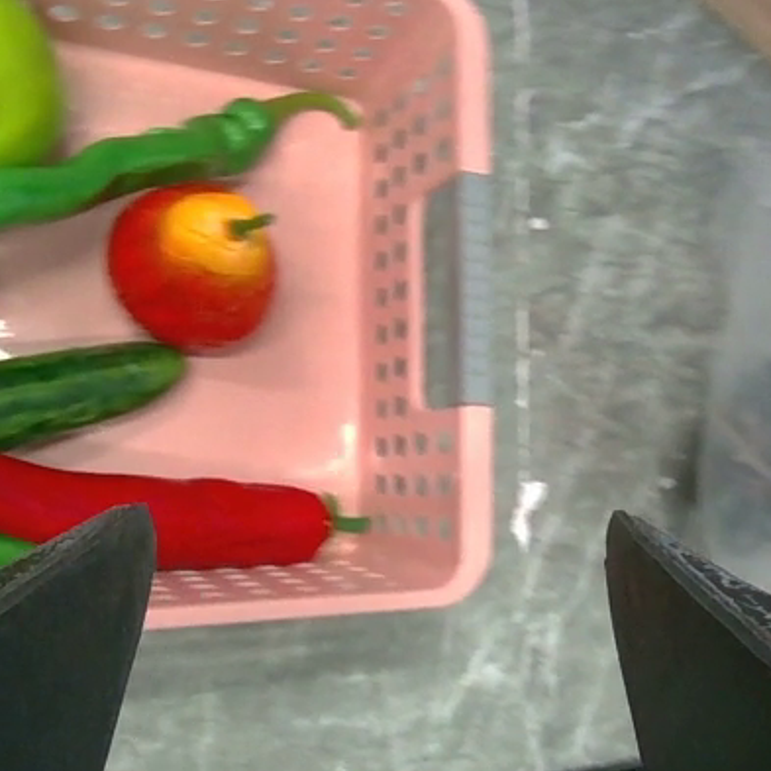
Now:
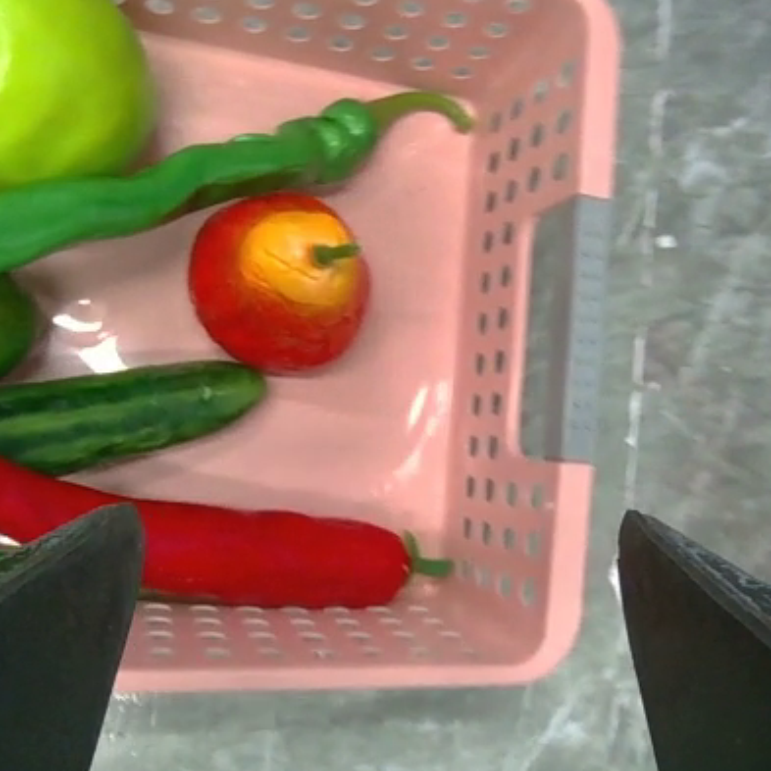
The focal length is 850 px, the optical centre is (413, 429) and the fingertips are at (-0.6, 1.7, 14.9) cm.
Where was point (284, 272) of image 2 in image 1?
[204, 246]
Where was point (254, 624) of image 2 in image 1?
[192, 580]
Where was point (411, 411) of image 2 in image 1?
[321, 383]
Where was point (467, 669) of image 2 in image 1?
[390, 596]
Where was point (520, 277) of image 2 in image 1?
[414, 253]
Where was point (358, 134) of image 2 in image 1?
[257, 128]
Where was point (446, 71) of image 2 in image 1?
[332, 72]
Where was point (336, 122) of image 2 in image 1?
[237, 118]
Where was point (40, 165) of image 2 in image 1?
out of view
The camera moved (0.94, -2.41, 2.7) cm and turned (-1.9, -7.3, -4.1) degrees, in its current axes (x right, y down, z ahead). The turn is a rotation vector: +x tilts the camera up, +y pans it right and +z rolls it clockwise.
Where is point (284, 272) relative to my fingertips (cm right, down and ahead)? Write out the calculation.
Same point in image 1: (204, 246)
Lens distortion: small
Without the rotation = (204, 246) rotated by (1.9, 7.3, 4.1) degrees = (329, 210)
Shift in y = 210 - 272 = -62 px
Pixels from centre = 210 - 429 = -219 px
Depth = (focal length * move down - pixels from centre * move ahead) / shift = (850 * (-2.41) - (-219) * 2.7) / (-62) = (-2048.5 - (-591.3)) / (-62) = -1457.2 / (-62) = 23.5 cm
Right of the camera = (x - centre x) * depth / focal length = (284 - 413) * 23.5 / 850 = -3.6 cm
Down from the camera = (y - centre y) * depth / focal length = (272 - 429) * 23.5 / 850 = -4.3 cm
From the fingertips = (right, down, depth) - fingertips = (-3.6, -4.3, 23.5) - (-0.6, 1.7, 14.9) = (-3.0, -6.0, 8.6) cm
Between the fingers? no
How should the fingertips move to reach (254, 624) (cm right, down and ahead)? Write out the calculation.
Same point in image 1: (192, 580)
Lens distortion: small
Without the rotation = (192, 580) rotated by (1.9, 7.3, 4.1) degrees = (296, 536)
Shift in y = 536 - 624 = -88 px
Pixels from centre = 536 - 429 = 107 px
Depth = (focal length * move down - pixels from centre * move ahead) / shift = (850 * (-2.41) - 107 * 2.7) / (-88) = (-2048.5 - 288.9) / (-88) = -2337.4 / (-88) = 26.6 cm
Right of the camera = (x - centre x) * depth / focal length = (254 - 413) * 26.6 / 850 = -5.0 cm
Down from the camera = (y - centre y) * depth / focal length = (624 - 429) * 26.6 / 850 = 6.1 cm
From the fingertips = (right, down, depth) - fingertips = (-5.0, 6.1, 26.6) - (-0.6, 1.7, 14.9) = (-4.4, 4.4, 11.7) cm
Between the fingers? no
